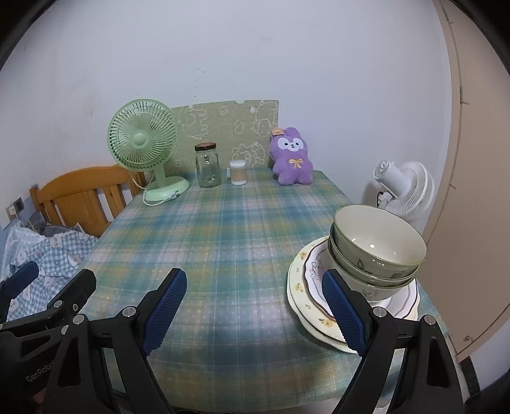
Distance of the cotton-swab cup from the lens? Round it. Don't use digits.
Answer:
Sixty-two centimetres.
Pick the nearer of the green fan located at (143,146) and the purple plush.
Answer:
The green fan.
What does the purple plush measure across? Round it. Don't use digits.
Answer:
Twelve centimetres.
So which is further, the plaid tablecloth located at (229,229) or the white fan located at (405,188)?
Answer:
The white fan.
